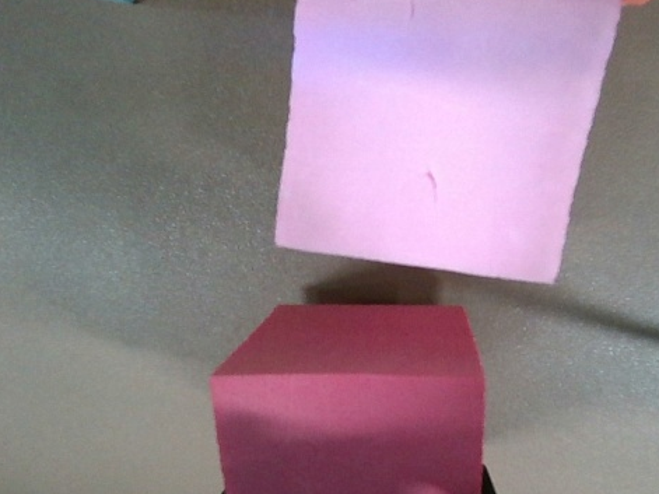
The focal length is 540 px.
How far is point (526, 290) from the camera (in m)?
0.180
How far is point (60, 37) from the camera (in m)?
0.161
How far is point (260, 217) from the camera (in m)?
0.176
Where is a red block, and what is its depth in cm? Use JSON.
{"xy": [344, 449], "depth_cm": 12.0}
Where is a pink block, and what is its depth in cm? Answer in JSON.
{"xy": [438, 126], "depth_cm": 11.0}
